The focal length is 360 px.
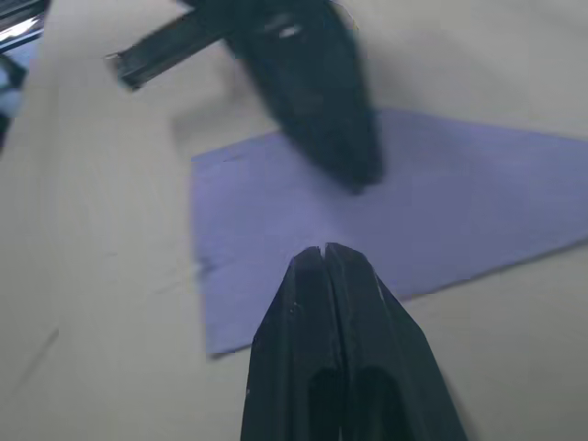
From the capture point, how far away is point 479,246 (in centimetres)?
10.0

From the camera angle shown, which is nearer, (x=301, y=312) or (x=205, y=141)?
(x=301, y=312)

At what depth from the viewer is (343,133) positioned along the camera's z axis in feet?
0.367

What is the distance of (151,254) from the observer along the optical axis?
4.70 inches

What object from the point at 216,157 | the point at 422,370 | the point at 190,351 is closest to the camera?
the point at 422,370

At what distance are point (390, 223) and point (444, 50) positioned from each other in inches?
3.73

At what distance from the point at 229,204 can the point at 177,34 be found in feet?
0.224

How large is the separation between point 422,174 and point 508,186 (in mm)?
26

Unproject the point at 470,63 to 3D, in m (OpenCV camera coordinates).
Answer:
(0.072, -0.063, 0.145)

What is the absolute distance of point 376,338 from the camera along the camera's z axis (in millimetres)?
62

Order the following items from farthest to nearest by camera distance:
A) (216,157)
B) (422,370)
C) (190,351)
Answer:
(216,157) → (190,351) → (422,370)

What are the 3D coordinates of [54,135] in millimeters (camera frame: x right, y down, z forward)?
(-115, -39, 170)

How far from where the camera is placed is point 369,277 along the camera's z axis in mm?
76

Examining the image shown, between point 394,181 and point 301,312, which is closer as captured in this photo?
point 301,312

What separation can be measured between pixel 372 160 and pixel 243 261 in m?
0.052

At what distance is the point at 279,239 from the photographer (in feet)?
0.366

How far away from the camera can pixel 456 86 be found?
0.139 m

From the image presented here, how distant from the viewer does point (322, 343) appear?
62mm

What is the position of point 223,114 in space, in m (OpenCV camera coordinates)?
(-0.030, -0.044, 0.152)

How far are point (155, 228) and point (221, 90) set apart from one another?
71mm

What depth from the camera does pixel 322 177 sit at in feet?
0.401

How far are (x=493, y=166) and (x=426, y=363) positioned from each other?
0.078m

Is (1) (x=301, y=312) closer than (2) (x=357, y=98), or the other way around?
(1) (x=301, y=312)
